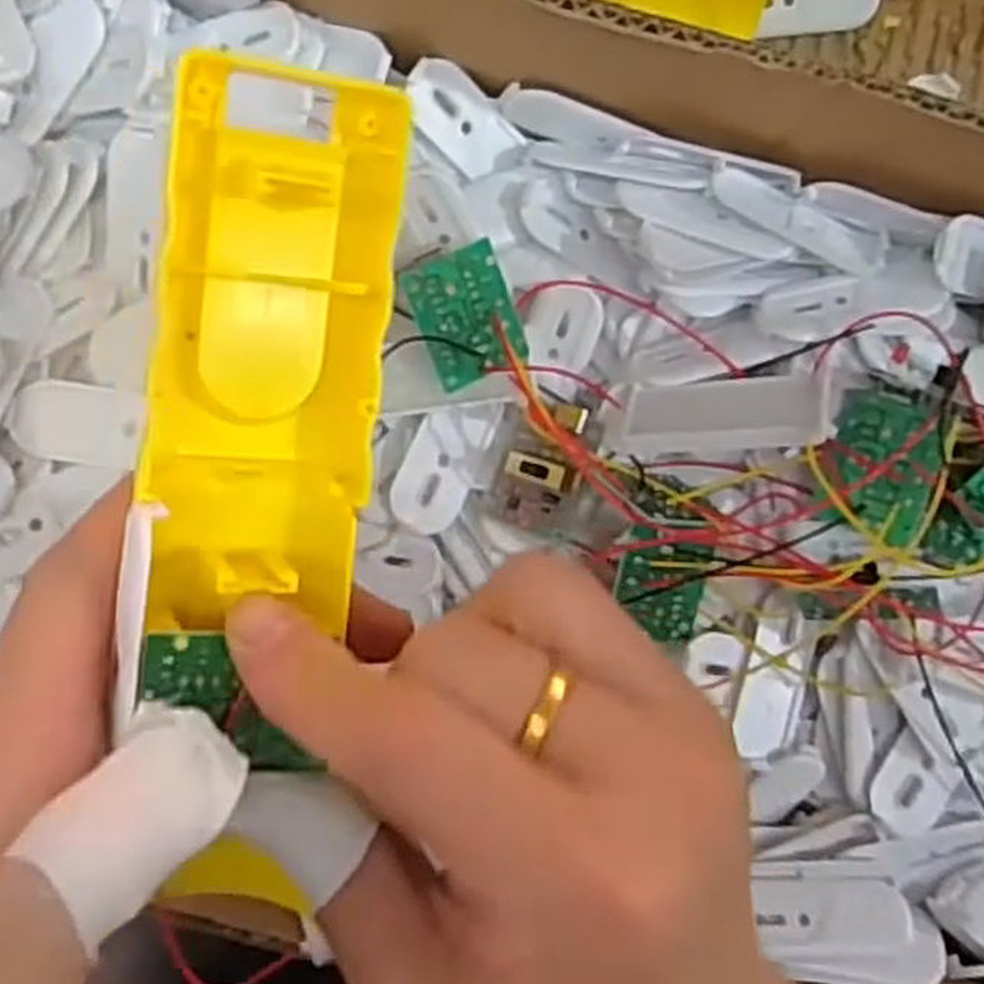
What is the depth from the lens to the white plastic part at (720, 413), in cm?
28.4
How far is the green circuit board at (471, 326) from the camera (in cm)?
28.7
